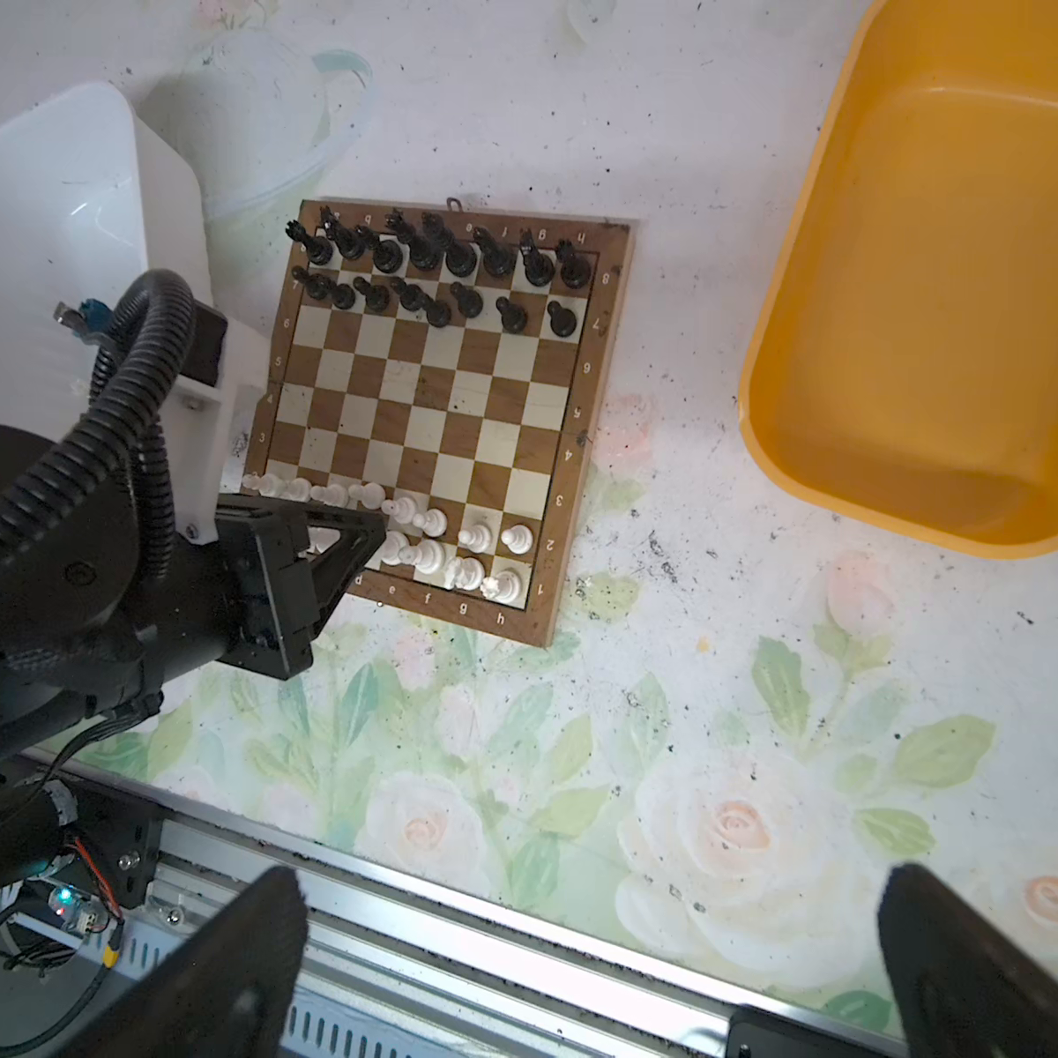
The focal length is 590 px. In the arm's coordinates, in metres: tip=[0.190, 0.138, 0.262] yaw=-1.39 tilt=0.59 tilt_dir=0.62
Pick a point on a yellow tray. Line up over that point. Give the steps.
Yellow tray: pixel (1000, 274)
Where the gripper would land: (708, 678)
Error right in the image ≈ 0.153 m
Error up in the image ≈ 0.200 m
Image right, in the arm's axes = (cos(yaw), sin(yaw)) = (cos(-1.39), sin(-1.39)) = (0.180, -0.984)
Image up, in the arm's axes = (-sin(yaw), cos(yaw)) = (0.984, 0.180)
Move = error right · image right + error up · image up = 0.153 · (0.180, -0.984) + 0.200 · (0.984, 0.180) = (0.224, -0.115) m
Target = tip + move = (0.190, 0.138) + (0.224, -0.115) = (0.414, 0.023) m
Distance to move = √(0.224² + (-0.115)²) = 0.252 m
Already lined up (within 0.02 m)? 0.252 ≥ 0.02, so no
